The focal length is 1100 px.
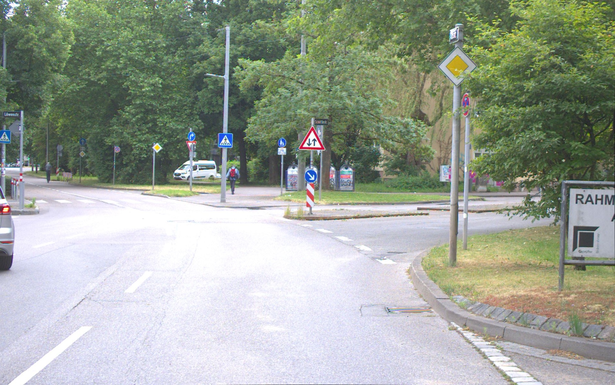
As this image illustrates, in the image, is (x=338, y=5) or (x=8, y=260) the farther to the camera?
(x=338, y=5)

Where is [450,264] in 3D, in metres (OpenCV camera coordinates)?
(2.19, 1.13, 16.57)

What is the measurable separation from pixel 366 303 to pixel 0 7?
40747mm

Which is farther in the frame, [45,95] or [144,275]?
[45,95]

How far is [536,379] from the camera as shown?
8.06 meters

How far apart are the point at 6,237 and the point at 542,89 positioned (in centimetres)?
763

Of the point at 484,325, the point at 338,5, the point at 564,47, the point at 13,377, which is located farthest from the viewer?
the point at 338,5

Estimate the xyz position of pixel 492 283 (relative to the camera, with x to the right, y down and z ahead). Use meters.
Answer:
(2.26, 1.13, 13.26)

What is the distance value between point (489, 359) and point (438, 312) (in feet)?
9.95

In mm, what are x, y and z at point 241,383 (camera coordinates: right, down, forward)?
(-471, 1418, 8057)

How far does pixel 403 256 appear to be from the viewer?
20.2 meters

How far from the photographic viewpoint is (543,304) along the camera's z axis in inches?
418

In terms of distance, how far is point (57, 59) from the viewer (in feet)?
162

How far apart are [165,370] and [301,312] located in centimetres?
357

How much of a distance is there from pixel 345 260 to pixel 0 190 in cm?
589

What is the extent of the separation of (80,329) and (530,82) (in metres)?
7.29

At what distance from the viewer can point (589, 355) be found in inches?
341

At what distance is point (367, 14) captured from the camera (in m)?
29.4

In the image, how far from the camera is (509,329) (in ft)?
31.9

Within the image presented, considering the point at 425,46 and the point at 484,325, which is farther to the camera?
the point at 425,46

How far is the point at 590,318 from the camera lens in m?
9.48

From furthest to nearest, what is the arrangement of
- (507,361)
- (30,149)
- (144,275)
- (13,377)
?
(30,149), (144,275), (507,361), (13,377)

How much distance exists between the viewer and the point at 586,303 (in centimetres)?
1043
